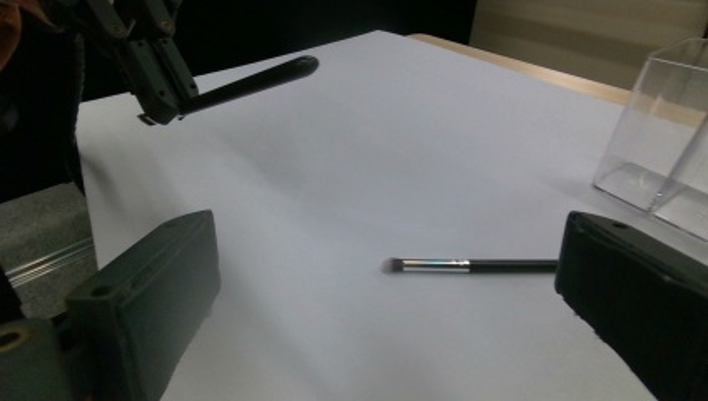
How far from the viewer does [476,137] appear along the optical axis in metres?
0.35

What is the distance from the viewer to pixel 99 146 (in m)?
0.38

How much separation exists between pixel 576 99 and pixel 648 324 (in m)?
0.41

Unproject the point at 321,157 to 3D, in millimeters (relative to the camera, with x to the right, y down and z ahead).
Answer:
(-30, -39, 338)

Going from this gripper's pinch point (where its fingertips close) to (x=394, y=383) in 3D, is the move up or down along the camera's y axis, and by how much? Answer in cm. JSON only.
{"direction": "down", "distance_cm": 8.3}

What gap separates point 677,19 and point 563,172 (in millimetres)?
1276

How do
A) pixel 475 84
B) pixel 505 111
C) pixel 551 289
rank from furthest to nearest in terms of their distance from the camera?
pixel 475 84, pixel 505 111, pixel 551 289

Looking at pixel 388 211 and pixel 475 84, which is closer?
pixel 388 211

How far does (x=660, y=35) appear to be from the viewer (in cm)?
116.0

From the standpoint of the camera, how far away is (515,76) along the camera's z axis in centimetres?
46.3

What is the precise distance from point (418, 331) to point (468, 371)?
31 mm

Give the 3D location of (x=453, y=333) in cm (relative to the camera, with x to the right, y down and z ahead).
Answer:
(5.4, 7.2, 19.5)

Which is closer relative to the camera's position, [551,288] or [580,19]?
[551,288]

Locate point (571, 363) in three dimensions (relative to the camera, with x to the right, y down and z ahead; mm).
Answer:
(109, 82, 179)

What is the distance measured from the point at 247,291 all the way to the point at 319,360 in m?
0.07

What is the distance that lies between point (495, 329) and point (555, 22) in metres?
1.57

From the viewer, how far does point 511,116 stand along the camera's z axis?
38.0 cm

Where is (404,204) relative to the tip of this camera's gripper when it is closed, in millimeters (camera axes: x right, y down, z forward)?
(31, -2, 167)

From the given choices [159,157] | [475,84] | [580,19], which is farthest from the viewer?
[580,19]

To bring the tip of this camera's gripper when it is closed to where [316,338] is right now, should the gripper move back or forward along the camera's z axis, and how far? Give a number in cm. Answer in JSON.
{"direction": "forward", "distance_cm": 8.5}

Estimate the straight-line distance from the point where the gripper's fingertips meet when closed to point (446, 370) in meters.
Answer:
0.11

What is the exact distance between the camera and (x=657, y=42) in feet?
3.85

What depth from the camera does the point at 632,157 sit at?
0.25m

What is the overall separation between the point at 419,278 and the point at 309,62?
14.6 cm

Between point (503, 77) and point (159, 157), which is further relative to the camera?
point (503, 77)

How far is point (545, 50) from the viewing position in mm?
1463

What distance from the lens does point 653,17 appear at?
1.15 m
